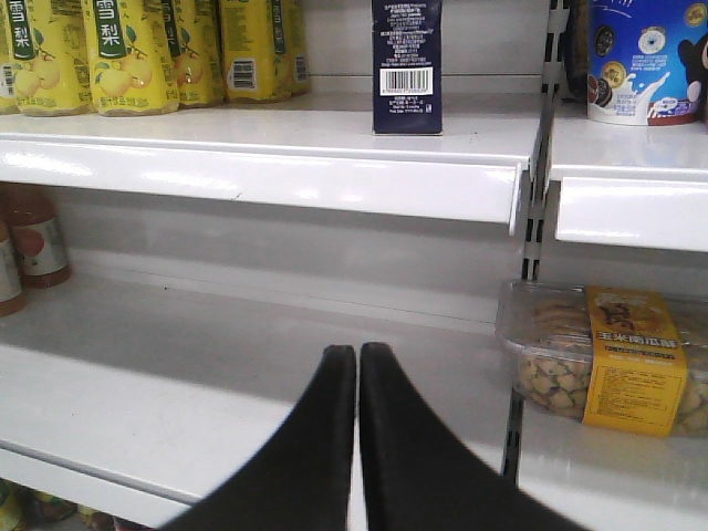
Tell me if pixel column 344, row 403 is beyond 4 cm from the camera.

yes

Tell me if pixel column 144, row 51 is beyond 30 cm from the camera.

yes

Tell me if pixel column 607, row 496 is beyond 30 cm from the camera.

yes

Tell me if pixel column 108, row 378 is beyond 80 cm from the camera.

no

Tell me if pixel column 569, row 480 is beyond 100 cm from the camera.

no

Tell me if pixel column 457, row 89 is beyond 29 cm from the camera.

yes

